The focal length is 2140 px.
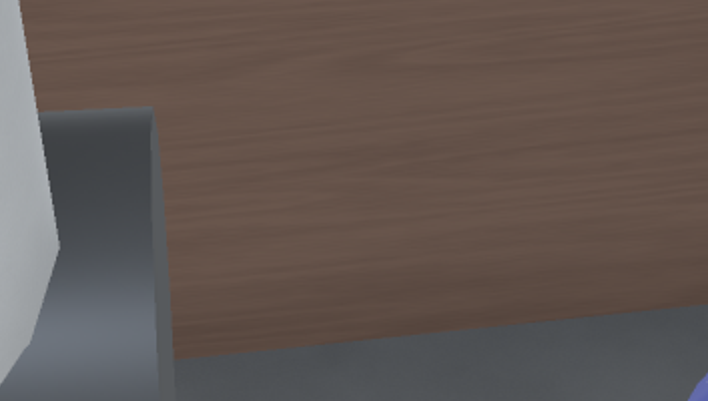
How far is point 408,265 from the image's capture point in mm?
588

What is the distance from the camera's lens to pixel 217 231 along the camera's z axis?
22.42 inches

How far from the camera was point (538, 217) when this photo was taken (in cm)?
58.4

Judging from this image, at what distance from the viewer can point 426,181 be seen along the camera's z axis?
1.867 feet

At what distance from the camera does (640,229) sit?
0.593 metres

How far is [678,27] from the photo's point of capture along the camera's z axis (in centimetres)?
54.7
